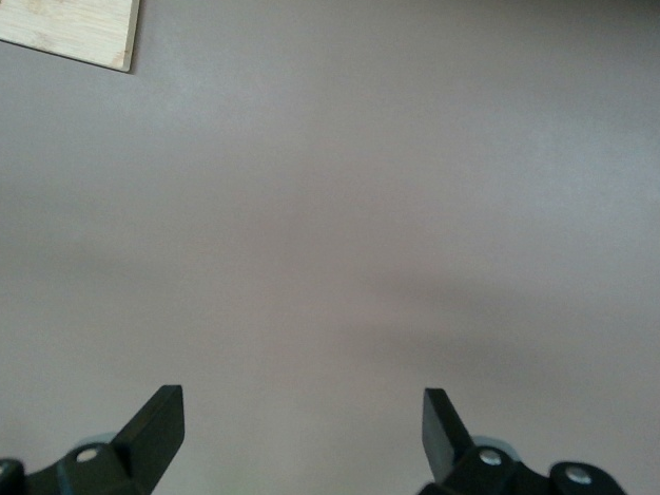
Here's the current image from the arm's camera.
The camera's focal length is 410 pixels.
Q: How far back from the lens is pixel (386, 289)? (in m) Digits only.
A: 0.558
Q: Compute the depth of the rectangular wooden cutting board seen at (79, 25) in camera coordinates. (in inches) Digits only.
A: 19.2
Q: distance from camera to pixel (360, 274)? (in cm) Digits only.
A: 55.5
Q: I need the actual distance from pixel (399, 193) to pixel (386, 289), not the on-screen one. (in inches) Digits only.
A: 5.2
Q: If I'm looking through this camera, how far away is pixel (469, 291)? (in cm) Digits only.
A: 55.7
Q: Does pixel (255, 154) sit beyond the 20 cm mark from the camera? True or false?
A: true
